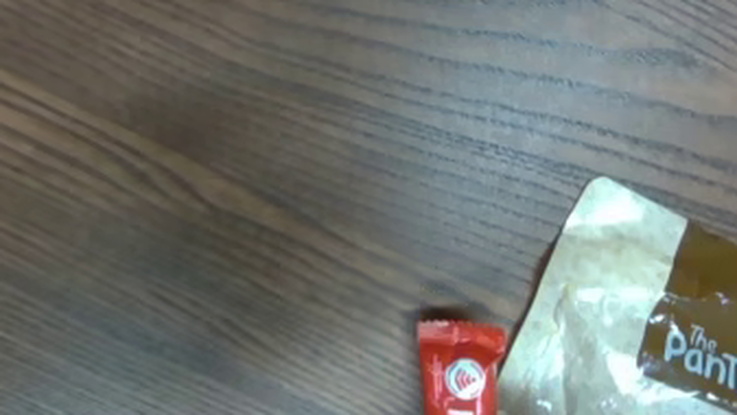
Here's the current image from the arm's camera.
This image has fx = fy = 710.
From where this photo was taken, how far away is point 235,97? ~0.273 metres
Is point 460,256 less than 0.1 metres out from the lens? nope
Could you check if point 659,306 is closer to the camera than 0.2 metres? nope
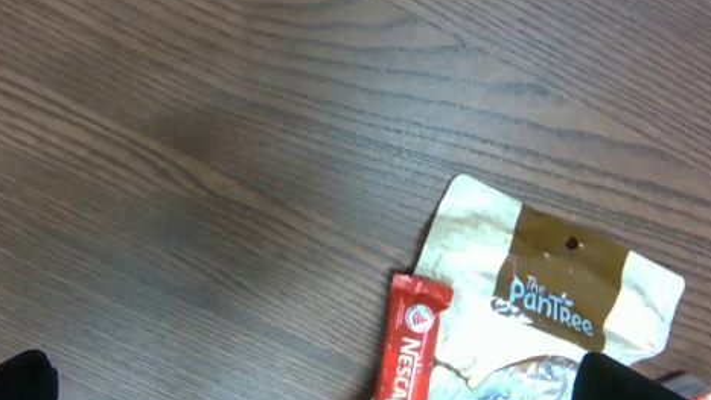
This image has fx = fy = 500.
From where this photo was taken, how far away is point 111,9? ~0.252 metres
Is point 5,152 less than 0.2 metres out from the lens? nope
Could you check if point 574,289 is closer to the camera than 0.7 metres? yep
